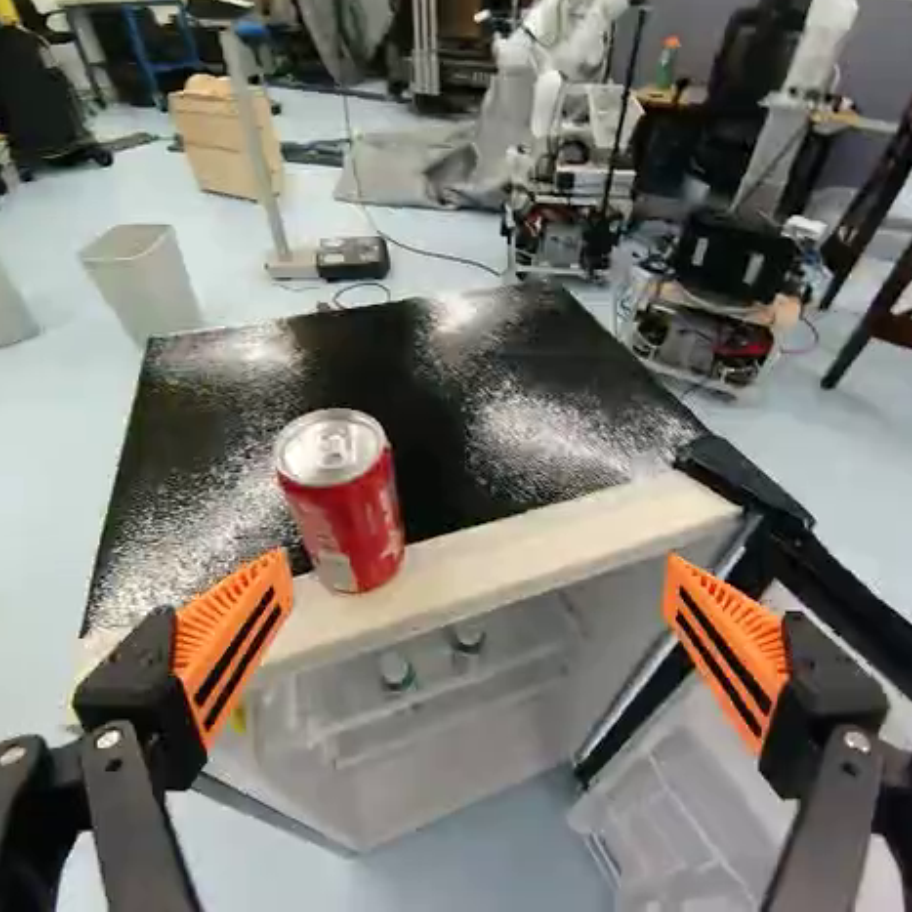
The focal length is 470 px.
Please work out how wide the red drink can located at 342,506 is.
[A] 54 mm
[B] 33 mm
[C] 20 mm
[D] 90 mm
A
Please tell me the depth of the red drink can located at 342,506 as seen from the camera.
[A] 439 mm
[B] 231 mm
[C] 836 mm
B
